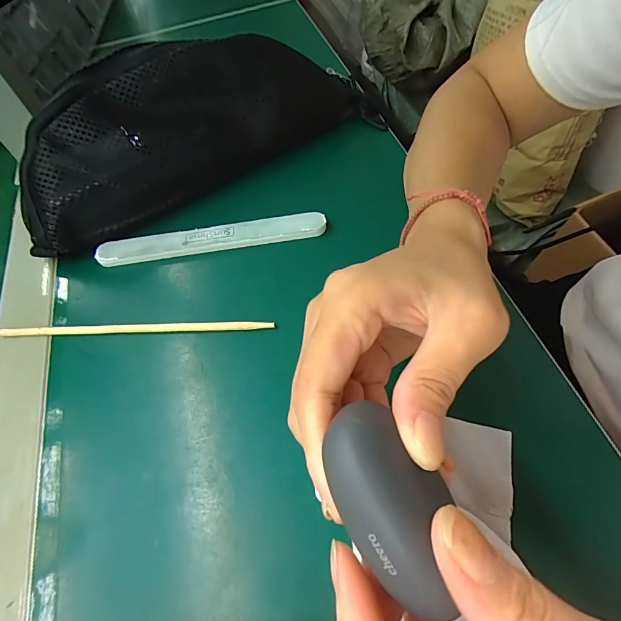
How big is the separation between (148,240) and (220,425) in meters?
0.16

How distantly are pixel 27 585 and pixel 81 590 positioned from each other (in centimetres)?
2.7

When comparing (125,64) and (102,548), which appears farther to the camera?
(125,64)

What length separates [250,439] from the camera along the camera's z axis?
0.695 feet

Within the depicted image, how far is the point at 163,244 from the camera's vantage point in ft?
0.94

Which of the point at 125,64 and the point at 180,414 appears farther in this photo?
the point at 125,64

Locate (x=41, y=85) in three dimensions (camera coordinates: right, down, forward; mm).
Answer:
(-276, -232, 387)

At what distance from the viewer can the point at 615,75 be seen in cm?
22.0

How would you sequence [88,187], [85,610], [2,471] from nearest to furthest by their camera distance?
[85,610], [2,471], [88,187]

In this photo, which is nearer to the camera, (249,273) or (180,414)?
(180,414)

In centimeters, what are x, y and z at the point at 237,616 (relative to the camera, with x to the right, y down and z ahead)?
(-3.3, 13.9, 17.1)

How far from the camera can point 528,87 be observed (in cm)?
26.6

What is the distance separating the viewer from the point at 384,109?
1157mm

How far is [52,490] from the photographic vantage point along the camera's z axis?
8.09 inches

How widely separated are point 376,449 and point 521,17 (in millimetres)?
1001

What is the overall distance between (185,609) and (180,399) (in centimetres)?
10.3

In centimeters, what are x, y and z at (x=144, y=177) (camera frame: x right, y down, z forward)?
(-12.4, -10.0, 28.2)

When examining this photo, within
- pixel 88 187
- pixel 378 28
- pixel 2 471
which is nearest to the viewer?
pixel 2 471

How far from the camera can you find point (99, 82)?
266mm

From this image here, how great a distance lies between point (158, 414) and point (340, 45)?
162.7 centimetres

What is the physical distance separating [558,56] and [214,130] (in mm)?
242

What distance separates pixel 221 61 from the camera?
0.953 ft

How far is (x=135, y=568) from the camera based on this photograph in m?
0.19
